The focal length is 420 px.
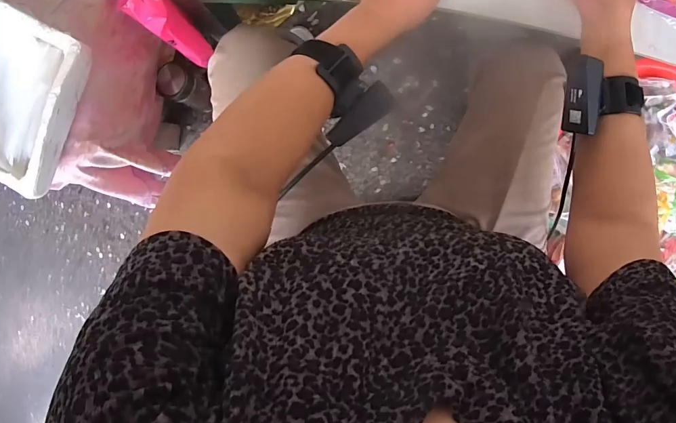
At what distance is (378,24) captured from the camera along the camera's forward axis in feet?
1.125

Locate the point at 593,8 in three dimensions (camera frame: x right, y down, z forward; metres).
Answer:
(0.255, -0.201, 0.323)

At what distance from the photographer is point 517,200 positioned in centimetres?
43.6

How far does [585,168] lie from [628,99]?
0.253 feet

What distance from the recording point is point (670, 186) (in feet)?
2.257

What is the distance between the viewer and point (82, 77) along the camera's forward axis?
0.448 meters

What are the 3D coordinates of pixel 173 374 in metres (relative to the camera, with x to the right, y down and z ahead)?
(-0.072, 0.071, 0.159)

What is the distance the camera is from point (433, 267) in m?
0.254

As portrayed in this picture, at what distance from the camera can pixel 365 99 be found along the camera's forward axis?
1.193ft

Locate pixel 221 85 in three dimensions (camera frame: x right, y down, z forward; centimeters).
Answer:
(-13.6, -13.8, 44.6)

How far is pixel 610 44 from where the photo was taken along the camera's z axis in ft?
1.014

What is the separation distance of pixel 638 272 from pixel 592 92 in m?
0.160

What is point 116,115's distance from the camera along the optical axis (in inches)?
21.45

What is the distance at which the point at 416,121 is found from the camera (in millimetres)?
868
